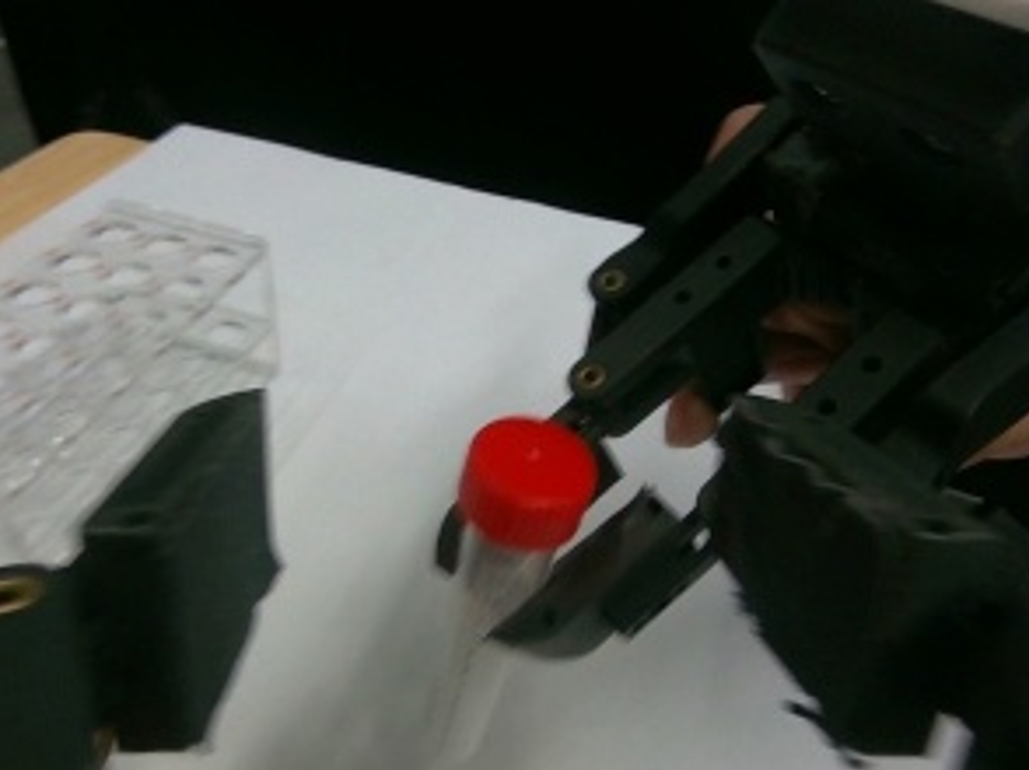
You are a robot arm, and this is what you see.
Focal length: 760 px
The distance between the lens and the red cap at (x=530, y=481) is 4.6in.
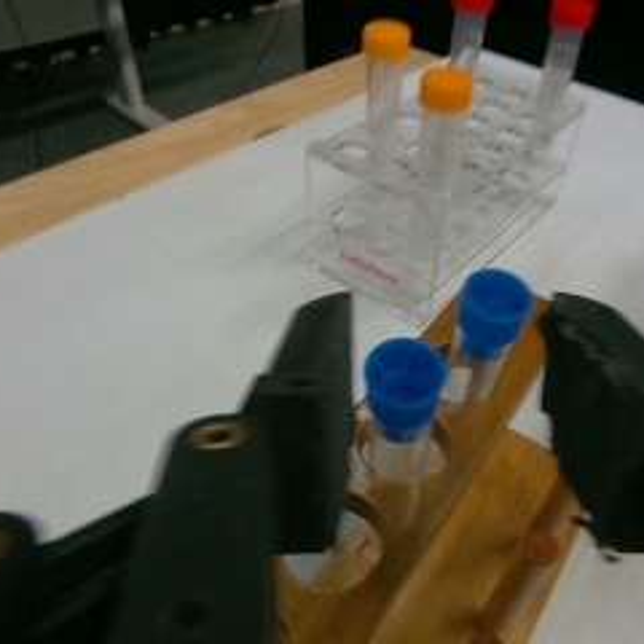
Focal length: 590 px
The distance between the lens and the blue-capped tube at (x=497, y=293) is 5.5in.
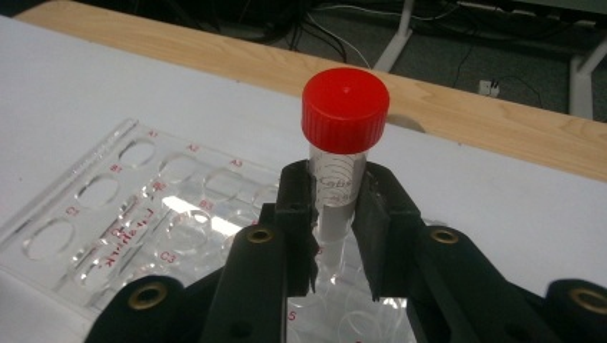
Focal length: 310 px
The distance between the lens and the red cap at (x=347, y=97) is 2.3in.
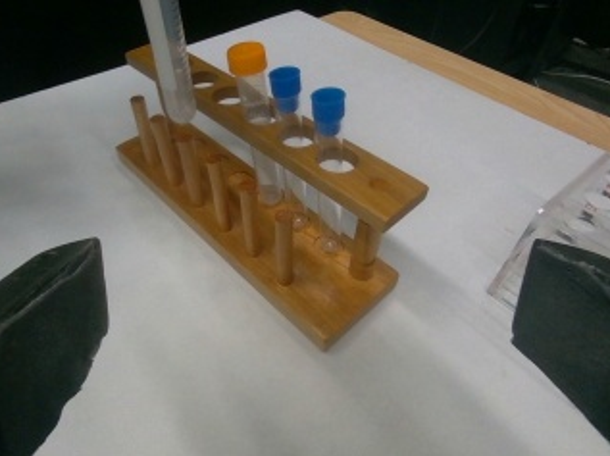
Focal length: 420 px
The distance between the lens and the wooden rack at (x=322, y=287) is 9.9in.
